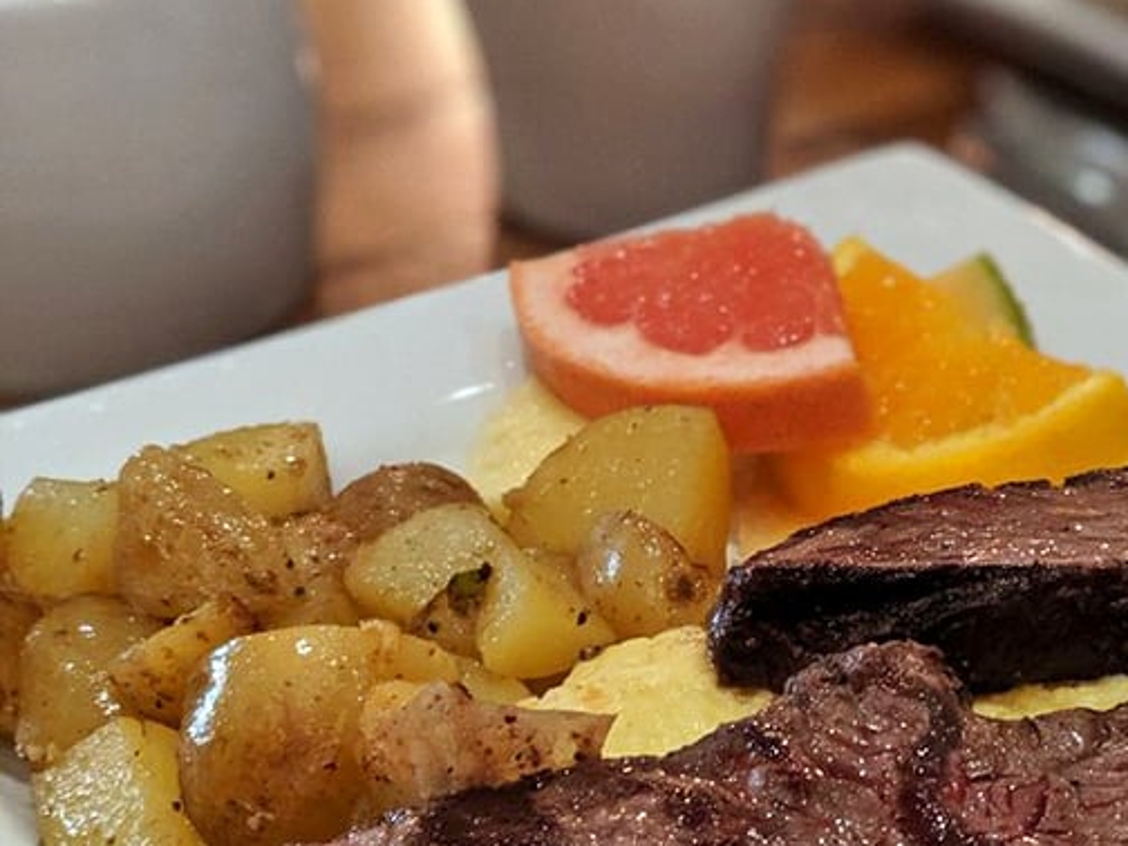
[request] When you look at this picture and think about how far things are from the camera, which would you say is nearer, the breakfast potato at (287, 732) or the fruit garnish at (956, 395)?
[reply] the breakfast potato
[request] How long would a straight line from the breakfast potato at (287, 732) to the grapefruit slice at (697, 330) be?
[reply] about 0.111 meters
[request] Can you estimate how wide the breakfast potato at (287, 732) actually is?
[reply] about 0.028 meters
